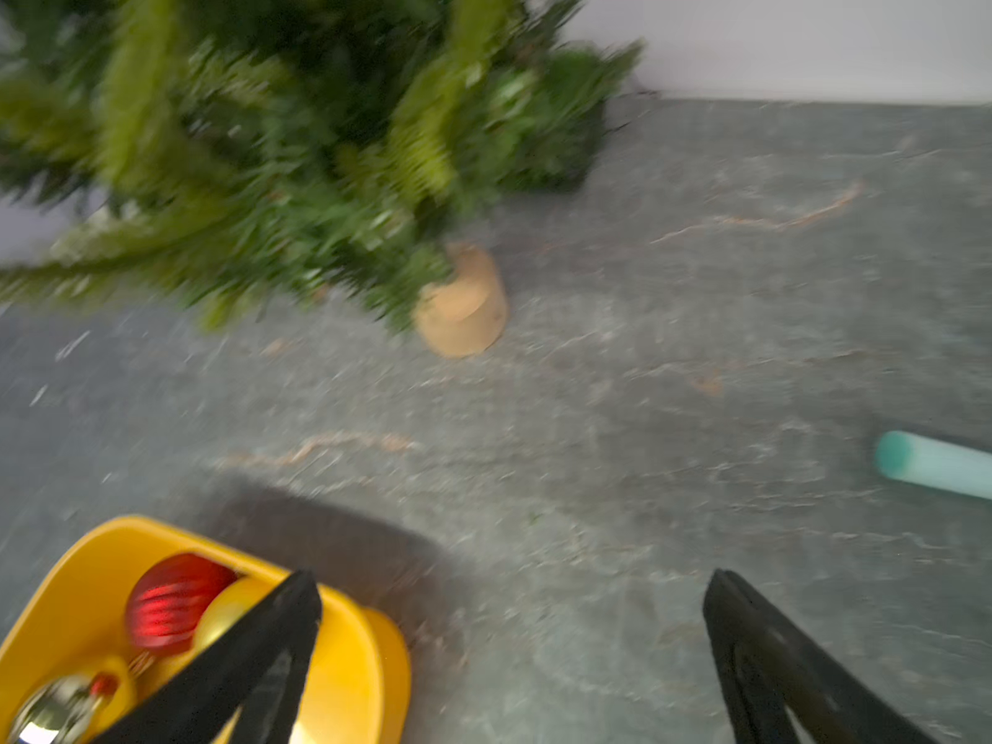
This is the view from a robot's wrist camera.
### Distance, please: fingertips to the red bauble @ (177,590). A rough figure will do. Tell me briefly.
That's about 27 centimetres.

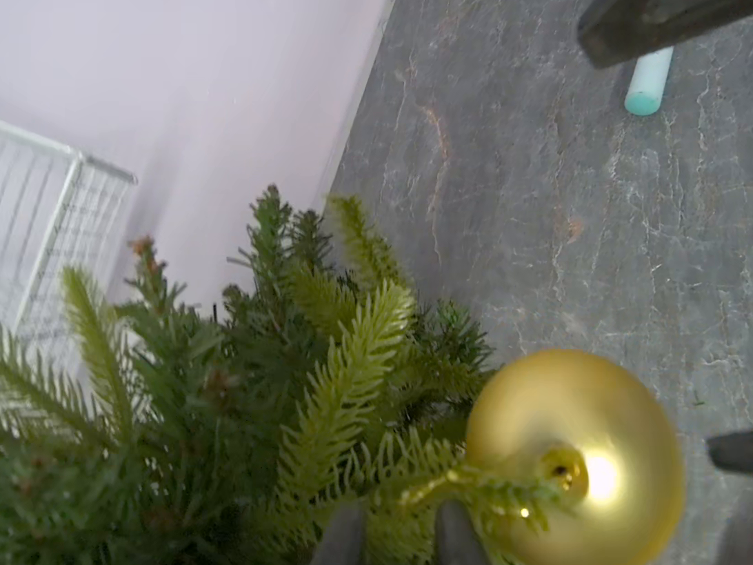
### Distance, please: fingertips to the gold bauble @ (625,497). A rough figure will do. Tell me briefly.
That's about 6 centimetres.

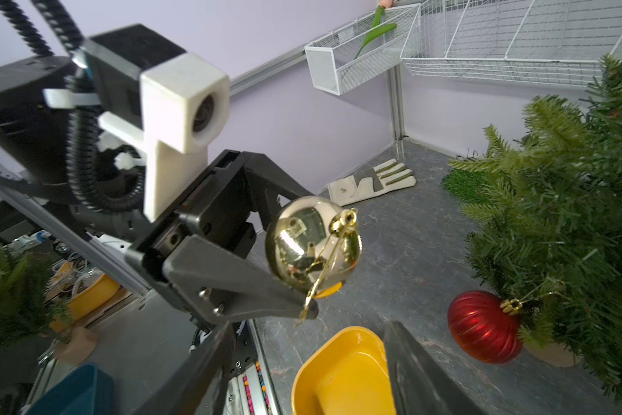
### Distance, please: fingertips to the gold ball @ (304,231). A rough figure will do. Tell me briefly.
That's about 5 centimetres.

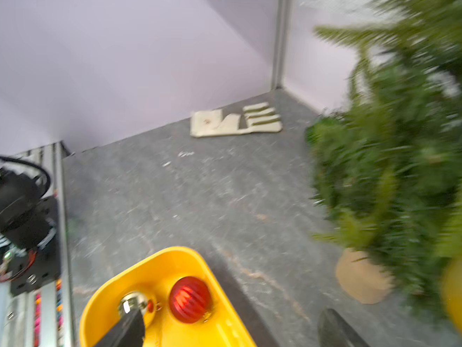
### Distance, please: fingertips to the ribbed red ornament @ (190,296). A rough figure will do. Tell me briefly.
That's about 24 centimetres.

